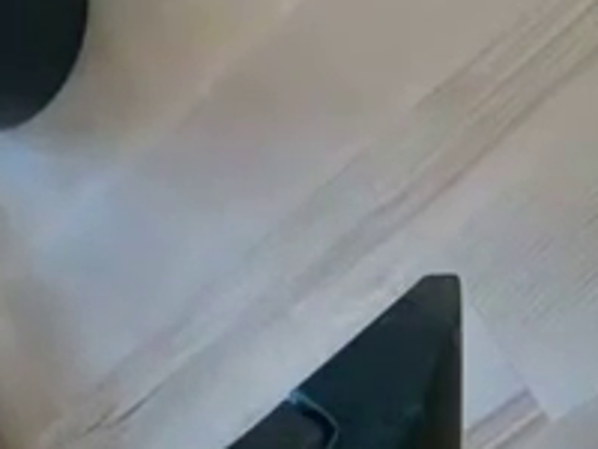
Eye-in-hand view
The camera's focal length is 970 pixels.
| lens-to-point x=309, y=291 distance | 10.8 in. |
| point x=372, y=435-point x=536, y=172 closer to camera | Point x=372, y=435. |
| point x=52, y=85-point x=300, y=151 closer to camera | Point x=300, y=151. |
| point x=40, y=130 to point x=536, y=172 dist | 6.7 in. |
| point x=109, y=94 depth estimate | 12.3 in. |
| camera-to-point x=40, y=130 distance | 13.0 in. |
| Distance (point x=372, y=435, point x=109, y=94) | 10.1 in. |
